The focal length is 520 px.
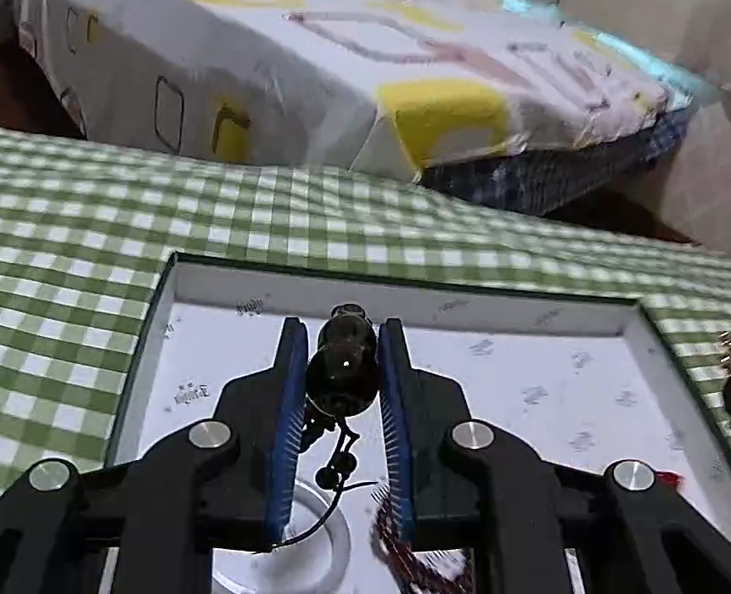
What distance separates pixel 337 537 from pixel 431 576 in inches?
1.77

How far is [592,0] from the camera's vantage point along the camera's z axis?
142.7cm

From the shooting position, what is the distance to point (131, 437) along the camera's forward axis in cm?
21.5

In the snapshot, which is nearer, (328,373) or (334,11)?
(328,373)

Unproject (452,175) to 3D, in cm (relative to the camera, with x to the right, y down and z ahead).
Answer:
(10.4, -14.3, 60.7)

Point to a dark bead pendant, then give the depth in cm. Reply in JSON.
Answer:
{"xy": [340, 377], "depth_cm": 11.3}

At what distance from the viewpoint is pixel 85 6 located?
889 millimetres

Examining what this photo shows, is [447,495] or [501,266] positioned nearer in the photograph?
[447,495]

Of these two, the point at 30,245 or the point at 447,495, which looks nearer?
the point at 447,495

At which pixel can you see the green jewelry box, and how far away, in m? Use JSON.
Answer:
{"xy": [691, 402], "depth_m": 0.291}

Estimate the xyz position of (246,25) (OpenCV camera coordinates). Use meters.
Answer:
(-0.148, -0.334, 0.575)

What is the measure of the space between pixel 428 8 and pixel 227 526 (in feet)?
4.040

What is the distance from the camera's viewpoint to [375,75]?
0.527 metres

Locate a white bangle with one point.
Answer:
[289, 559]

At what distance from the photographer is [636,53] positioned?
143.2 cm

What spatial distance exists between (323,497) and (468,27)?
103.5 centimetres

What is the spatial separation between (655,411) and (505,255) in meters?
0.169

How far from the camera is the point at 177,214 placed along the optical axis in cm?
36.4

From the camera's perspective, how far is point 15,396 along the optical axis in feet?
0.727

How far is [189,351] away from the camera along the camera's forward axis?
10.95 inches

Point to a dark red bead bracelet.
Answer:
(425, 572)
